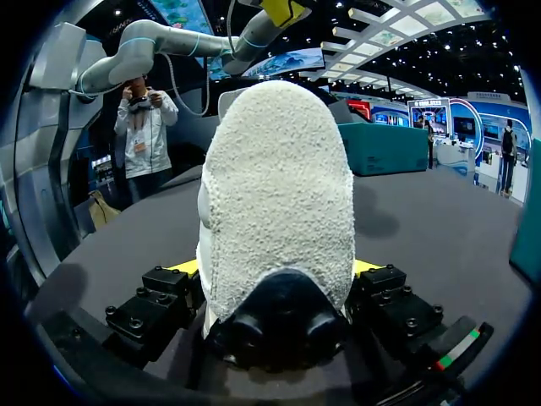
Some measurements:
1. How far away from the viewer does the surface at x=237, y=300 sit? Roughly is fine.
6 centimeters
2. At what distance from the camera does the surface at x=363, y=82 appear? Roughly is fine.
535 centimeters
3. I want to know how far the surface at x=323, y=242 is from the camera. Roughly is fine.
6 centimeters
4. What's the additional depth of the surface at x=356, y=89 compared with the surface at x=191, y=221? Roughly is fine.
517 centimeters
